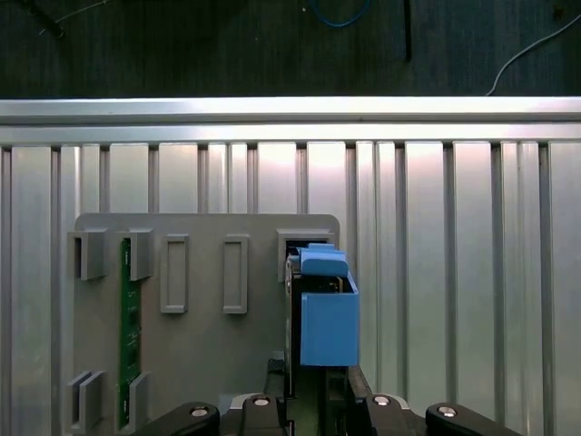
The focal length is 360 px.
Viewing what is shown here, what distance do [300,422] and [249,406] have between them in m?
0.038

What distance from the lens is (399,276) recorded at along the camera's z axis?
0.289m

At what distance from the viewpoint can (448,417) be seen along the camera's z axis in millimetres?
98

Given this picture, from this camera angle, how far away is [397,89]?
1.120 meters

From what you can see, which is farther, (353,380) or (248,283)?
(248,283)

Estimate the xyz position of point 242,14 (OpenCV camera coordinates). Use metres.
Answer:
(-0.151, -0.653, 1.124)

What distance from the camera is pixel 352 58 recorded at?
1120 millimetres

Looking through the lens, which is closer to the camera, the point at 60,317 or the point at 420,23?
the point at 60,317

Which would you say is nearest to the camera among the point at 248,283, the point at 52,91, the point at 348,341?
the point at 348,341

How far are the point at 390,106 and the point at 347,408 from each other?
237mm

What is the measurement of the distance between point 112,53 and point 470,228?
1216 millimetres

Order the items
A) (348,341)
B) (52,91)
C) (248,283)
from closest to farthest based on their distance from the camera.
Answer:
(348,341) → (248,283) → (52,91)

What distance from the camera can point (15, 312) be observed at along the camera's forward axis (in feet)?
0.927

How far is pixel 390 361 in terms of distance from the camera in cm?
28.7

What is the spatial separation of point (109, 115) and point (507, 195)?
32.9 centimetres

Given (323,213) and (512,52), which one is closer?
(323,213)

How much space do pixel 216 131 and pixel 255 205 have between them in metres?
0.067

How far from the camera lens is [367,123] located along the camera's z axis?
0.953ft

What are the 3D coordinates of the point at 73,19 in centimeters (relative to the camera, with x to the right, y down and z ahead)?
(-68.7, -64.1, 112.4)

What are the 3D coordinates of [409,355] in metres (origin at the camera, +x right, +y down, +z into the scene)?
(0.096, 0.107, 0.287)

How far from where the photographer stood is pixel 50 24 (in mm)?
1075

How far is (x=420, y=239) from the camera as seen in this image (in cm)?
28.9

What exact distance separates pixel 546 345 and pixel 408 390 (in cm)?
12.0
